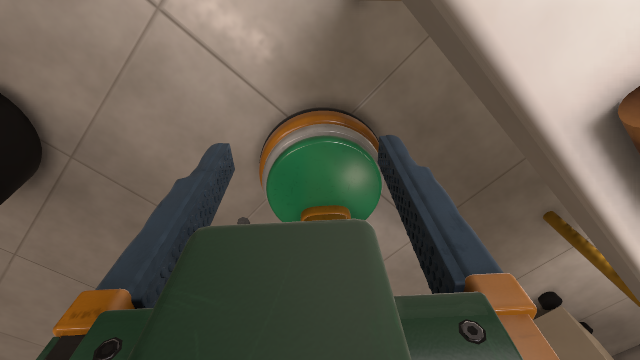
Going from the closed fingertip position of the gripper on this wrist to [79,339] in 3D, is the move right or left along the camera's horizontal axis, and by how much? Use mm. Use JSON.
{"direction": "left", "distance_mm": 45}

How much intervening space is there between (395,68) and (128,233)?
46.39 inches

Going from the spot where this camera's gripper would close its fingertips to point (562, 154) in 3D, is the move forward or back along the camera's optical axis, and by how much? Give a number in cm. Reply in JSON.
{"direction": "forward", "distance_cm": 5.8}

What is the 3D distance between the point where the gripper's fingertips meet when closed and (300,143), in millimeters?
666

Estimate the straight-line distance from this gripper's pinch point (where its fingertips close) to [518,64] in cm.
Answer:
14.5

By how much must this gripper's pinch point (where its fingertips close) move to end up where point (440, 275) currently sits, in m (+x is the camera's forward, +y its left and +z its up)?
(-0.082, -0.042, -0.042)

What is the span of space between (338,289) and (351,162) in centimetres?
82.3

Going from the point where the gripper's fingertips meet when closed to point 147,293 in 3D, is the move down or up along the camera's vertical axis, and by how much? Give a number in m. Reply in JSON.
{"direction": "down", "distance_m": 0.046}

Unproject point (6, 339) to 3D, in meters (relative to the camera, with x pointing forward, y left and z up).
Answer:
(1.521, 1.588, -0.808)

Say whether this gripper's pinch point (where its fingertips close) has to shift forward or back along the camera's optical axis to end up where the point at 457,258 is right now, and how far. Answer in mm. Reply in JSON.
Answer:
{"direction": "back", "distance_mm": 84}

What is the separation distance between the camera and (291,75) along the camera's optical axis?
3.005ft

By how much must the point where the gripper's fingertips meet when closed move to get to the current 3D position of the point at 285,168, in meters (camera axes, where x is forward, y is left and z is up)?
(0.687, 0.090, 0.018)

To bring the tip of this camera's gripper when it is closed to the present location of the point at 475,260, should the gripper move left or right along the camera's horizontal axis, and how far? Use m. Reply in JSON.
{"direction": "right", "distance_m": 0.051}

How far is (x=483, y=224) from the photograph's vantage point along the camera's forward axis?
1.264 metres

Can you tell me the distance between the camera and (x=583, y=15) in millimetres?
174

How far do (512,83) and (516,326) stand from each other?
0.180 metres

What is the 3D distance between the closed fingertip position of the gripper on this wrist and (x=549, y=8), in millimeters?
162

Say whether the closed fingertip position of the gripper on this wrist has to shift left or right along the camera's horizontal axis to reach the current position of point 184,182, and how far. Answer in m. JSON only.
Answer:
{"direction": "left", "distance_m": 0.049}

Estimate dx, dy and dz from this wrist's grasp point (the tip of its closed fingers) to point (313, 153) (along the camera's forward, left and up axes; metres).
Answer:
(0.667, 0.010, 0.059)

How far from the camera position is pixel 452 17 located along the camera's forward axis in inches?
7.11
